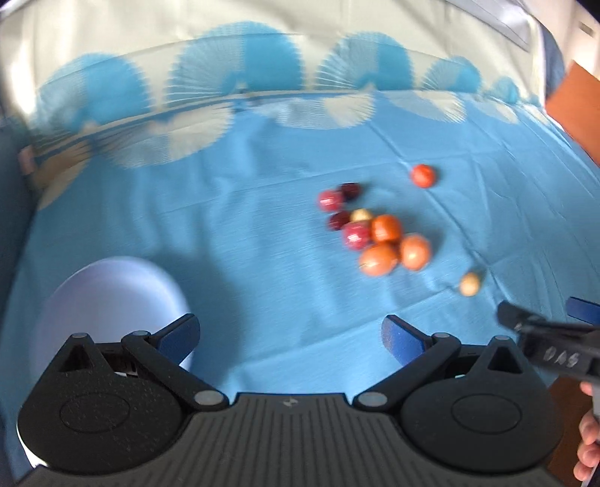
### Range to the small tan fruit at (470, 284)? [mm] A rough figure will do.
The depth is 267 mm.

### What distance separates the pale lilac plate at (105, 292) from the camera? [mm] A rough figure will do.
Roughly 260 mm.

### What is the true 3D distance from the pale lilac plate at (105, 292) to the small tan fruit at (470, 284)? [mm] A rough figure will do.
roughly 409 mm

### From the camera, how far is the point at (99, 303)? [mm] A rough figure will do.
The camera is 254 mm from the point at (99, 303).

### Give me the range from the camera to the point at (297, 22). [mm] A rough figure will do.
It's roughly 407 mm from the lens.

### Depth order question: does the point at (345, 168) come after the point at (238, 453) going away from the camera?
yep

### Distance of the point at (309, 23) from the lens? [mm] A rough figure will do.
I'd say 414 mm.

### For this image, determine the depth of the point at (309, 25). [mm] A rough figure will do.
It's roughly 418 mm from the lens.

